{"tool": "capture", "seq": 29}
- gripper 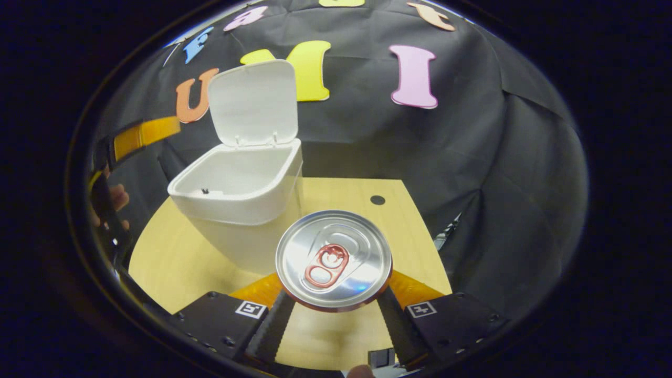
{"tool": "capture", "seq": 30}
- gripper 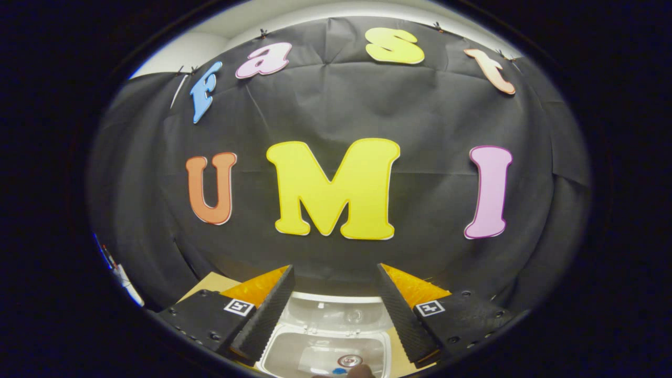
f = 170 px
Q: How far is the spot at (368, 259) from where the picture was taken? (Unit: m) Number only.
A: 0.444
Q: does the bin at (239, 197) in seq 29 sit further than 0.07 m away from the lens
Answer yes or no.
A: yes
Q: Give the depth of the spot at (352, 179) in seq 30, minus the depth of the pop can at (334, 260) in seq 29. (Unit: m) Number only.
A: 0.314
